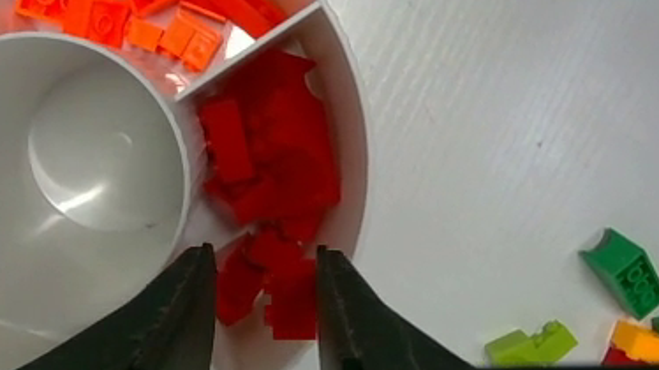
Next: overall length of the smaller green lego located at <617, 261>. (Unit: meters) -> Maybe 0.036 m.
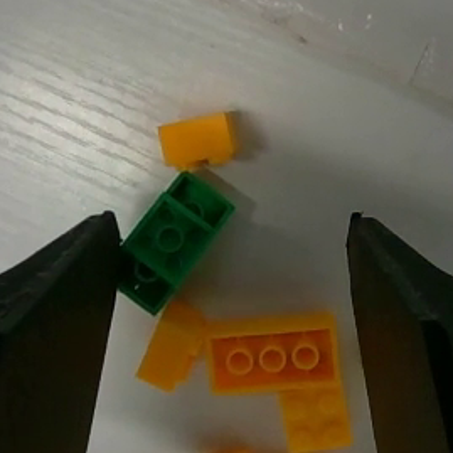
Next: overall length of the dark green lego located at <191, 213>. (Unit: meters) -> Maybe 0.031 m.
